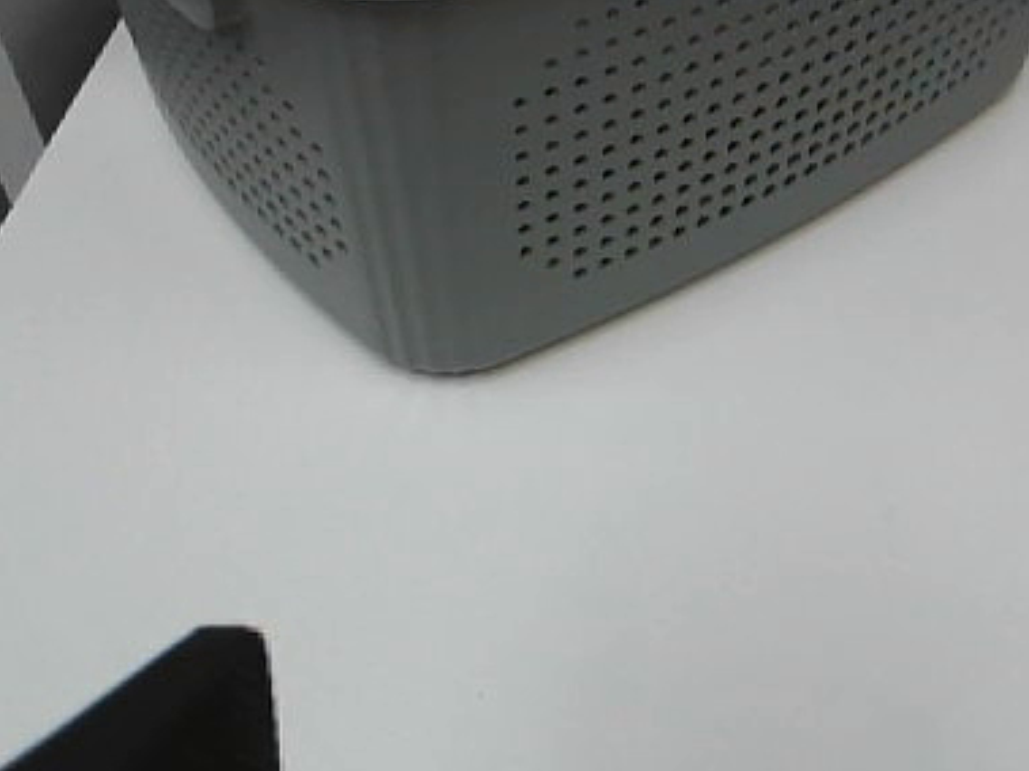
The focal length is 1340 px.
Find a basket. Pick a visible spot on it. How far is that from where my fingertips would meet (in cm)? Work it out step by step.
Where the fingertips would meet: pixel (686, 716), depth ≈ 12.1 cm
Basket: pixel (503, 99), depth ≈ 38.2 cm
Ahead = object depth − fingertip depth = 38.2 − 12.1 = 26.1 cm
Right of the fingertips ≈ -5.2 cm
Down from the fingertips ≈ -10.7 cm
Straight-line distance = √(ahead² + right² + down²) = √(26.1² + (-5.2)² + (-10.7)²) = 28.7 cm
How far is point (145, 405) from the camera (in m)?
0.462
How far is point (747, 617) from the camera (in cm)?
41.6
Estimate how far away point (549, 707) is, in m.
0.393
